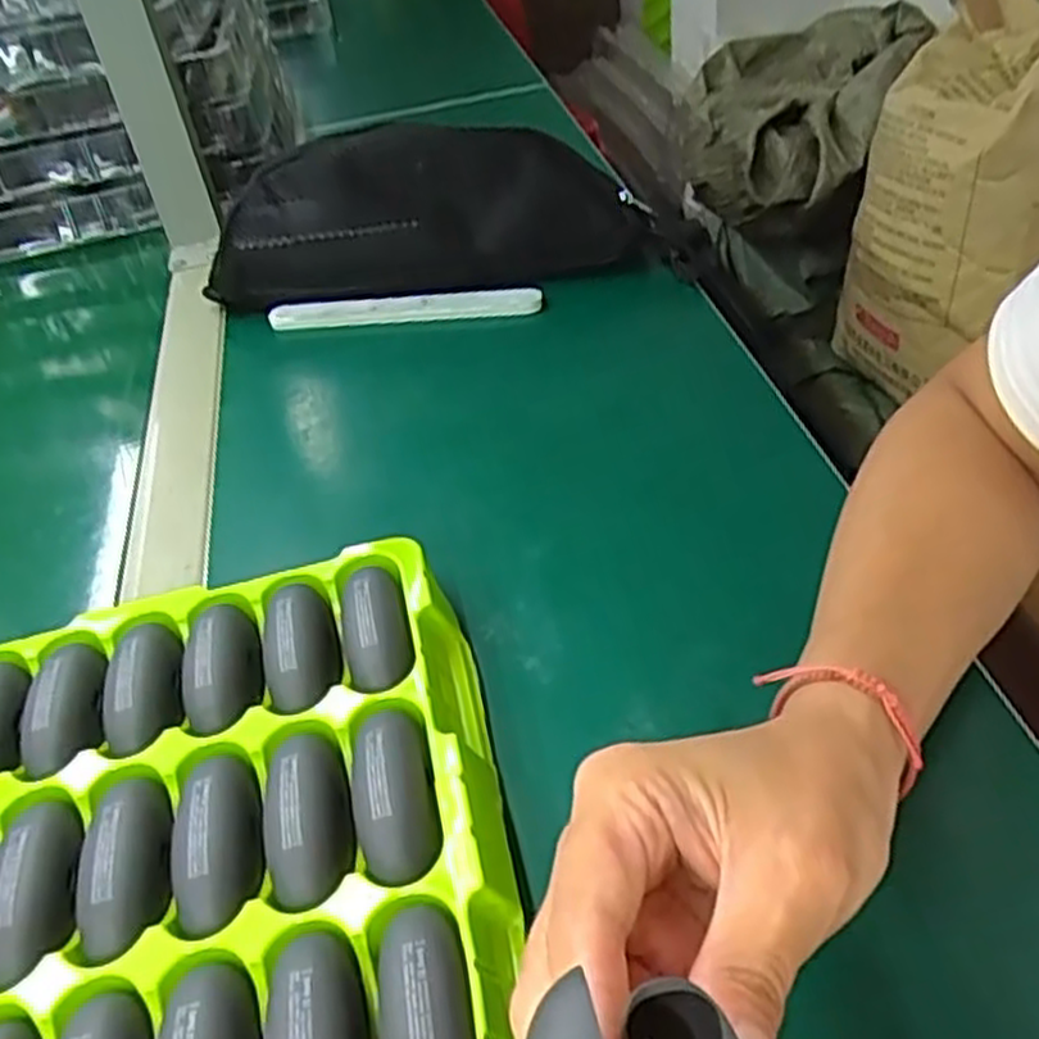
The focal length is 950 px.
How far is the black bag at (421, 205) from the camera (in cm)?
62.3
